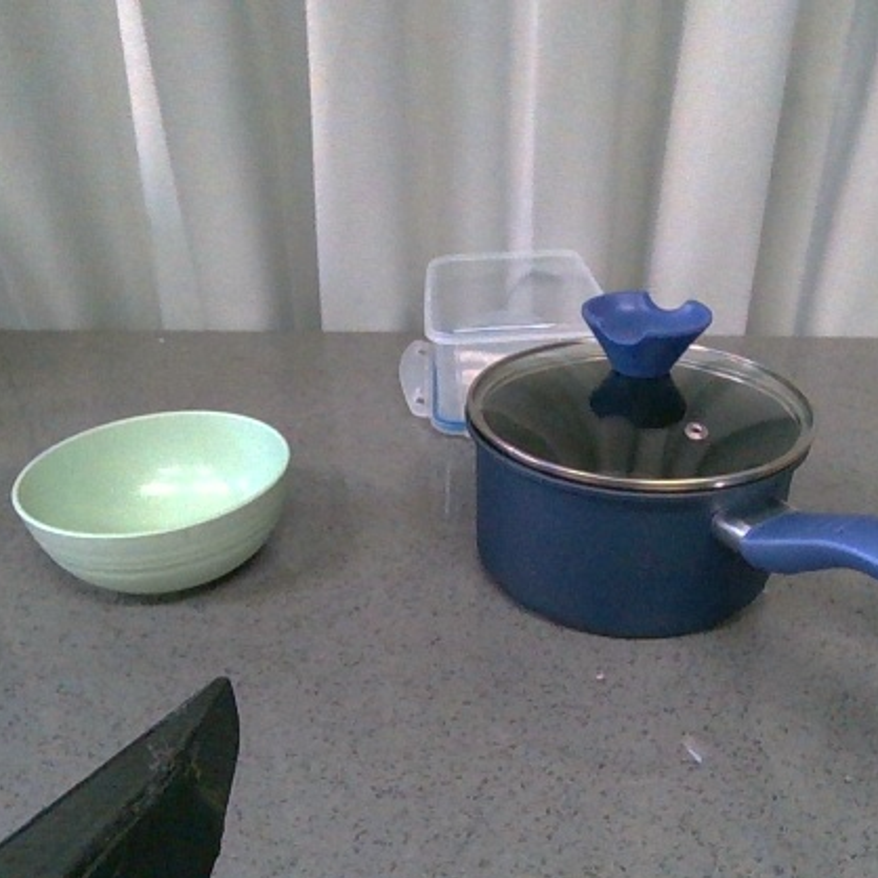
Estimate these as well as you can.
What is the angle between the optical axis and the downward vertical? approx. 64°
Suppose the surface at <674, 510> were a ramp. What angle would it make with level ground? approx. 84°
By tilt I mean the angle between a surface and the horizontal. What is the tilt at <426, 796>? approx. 0°
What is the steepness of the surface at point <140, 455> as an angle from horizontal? approx. 71°
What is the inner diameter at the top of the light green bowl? approx. 5.0 in
